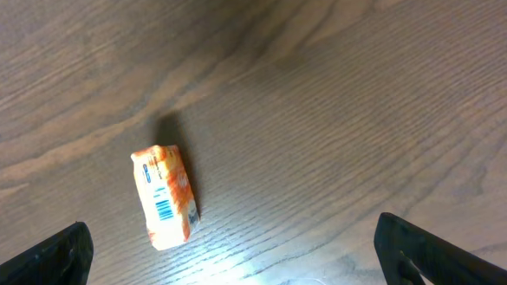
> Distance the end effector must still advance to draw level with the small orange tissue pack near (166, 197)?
3.8 in
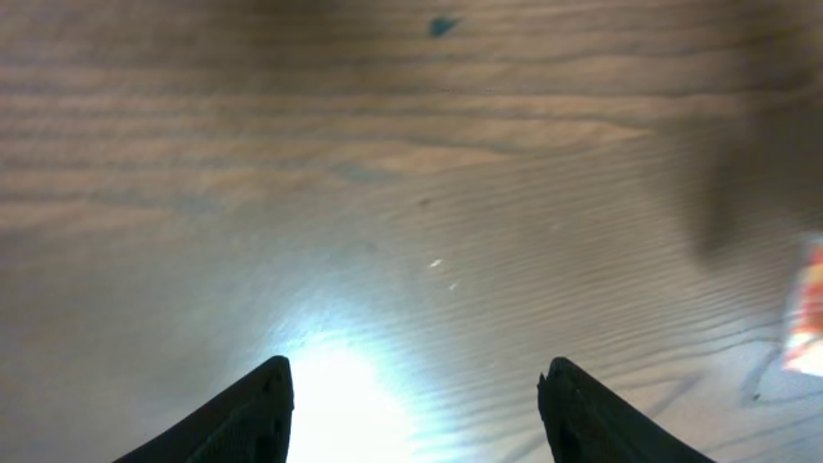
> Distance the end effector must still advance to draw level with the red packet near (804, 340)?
7.3 in
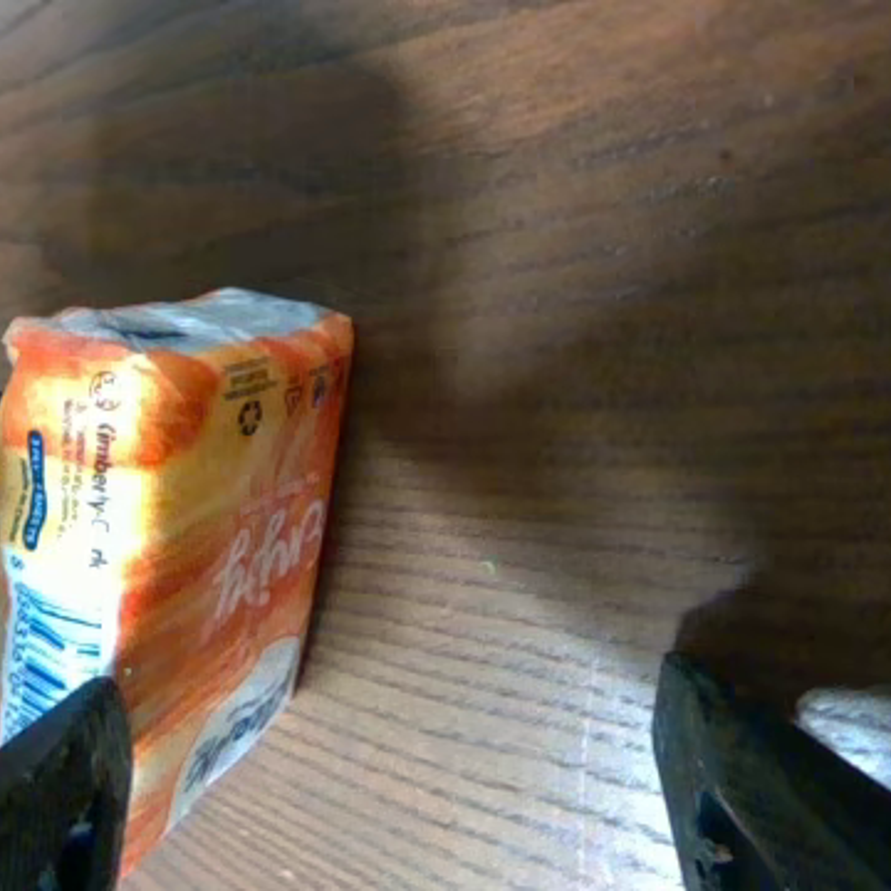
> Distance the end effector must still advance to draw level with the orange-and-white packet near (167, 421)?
0.3 in
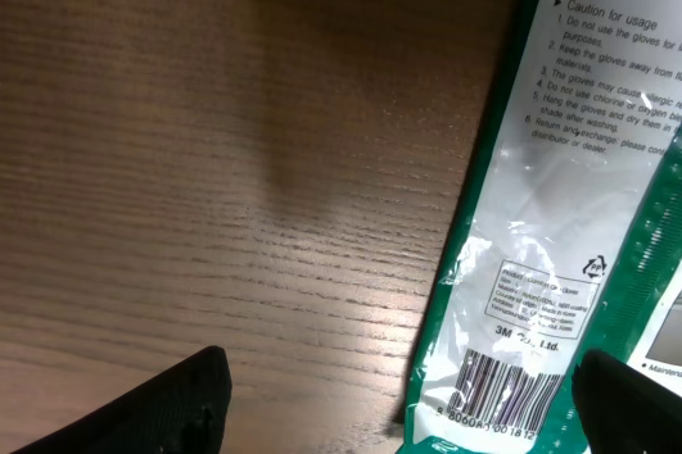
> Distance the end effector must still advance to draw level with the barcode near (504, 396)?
1.5 in
